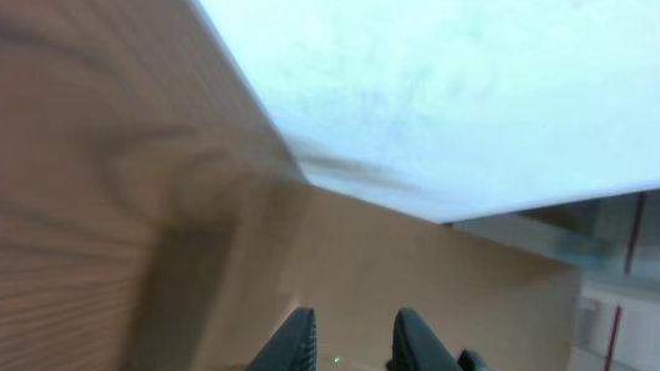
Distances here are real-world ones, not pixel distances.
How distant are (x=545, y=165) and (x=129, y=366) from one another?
39.3 cm

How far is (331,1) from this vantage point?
208 millimetres

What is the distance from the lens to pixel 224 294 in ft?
1.846

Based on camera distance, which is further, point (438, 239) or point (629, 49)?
point (438, 239)

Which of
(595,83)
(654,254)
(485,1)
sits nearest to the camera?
(485,1)

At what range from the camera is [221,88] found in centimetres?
34.3

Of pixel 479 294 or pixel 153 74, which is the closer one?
pixel 153 74

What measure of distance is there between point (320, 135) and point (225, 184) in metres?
0.139

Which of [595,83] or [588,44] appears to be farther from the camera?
[595,83]

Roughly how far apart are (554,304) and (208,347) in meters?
0.921

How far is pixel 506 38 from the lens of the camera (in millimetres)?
191

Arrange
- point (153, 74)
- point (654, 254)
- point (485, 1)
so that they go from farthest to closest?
point (654, 254), point (153, 74), point (485, 1)

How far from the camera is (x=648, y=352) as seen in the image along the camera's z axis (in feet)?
4.026

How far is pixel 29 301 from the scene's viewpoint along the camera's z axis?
0.196 meters

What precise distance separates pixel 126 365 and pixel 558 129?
0.367m

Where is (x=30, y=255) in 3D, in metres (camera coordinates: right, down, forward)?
(-0.134, 0.031, 0.188)

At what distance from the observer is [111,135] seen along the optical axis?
220mm

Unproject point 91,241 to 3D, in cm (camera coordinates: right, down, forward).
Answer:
(-13.1, 3.1, 23.0)

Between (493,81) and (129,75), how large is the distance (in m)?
0.205

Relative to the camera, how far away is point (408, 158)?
49.0cm

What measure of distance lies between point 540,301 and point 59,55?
1.173 meters

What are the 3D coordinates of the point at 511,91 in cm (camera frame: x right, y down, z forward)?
(11.3, -5.8, 24.4)

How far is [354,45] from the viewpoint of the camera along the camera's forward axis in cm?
24.7
